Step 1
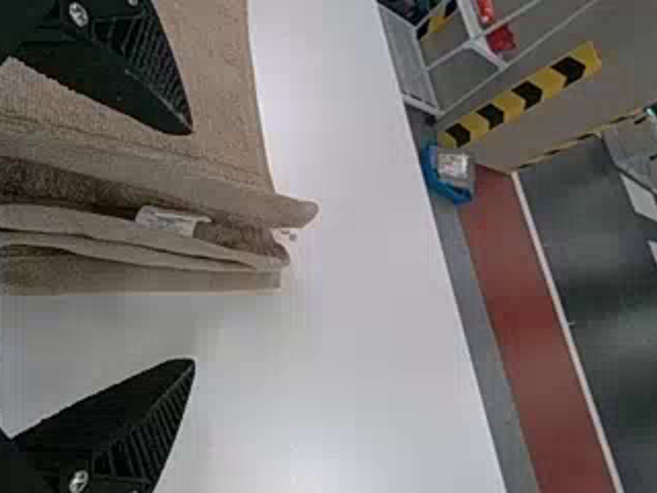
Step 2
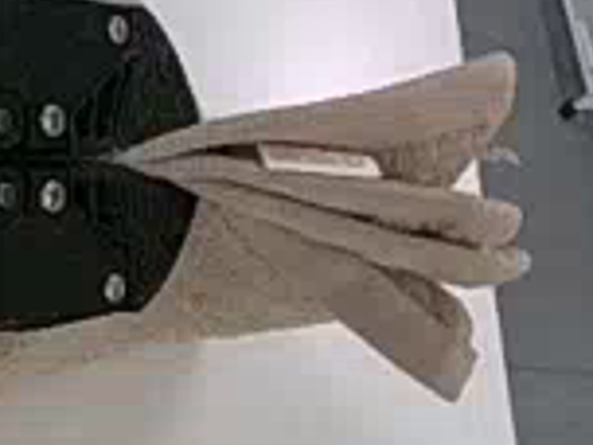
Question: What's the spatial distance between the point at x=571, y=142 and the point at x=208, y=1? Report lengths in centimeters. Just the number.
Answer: 166.9

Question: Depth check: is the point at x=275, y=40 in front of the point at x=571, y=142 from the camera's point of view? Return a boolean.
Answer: True

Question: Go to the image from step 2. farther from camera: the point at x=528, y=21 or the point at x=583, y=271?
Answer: point at x=528, y=21

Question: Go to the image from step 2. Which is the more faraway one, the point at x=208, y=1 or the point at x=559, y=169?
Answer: point at x=559, y=169

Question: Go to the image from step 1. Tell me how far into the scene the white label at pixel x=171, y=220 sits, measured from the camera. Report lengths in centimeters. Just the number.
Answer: 21.2

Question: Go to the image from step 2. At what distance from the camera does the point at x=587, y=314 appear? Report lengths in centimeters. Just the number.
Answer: 171.7

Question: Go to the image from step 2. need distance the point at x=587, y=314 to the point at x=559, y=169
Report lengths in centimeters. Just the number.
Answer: 35.1

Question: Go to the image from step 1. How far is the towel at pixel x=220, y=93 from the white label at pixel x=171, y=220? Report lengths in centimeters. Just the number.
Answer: 9.9

